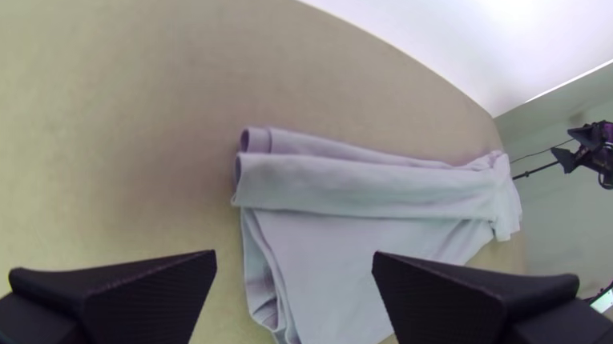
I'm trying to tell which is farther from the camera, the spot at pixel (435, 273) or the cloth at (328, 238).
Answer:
cloth at (328, 238)
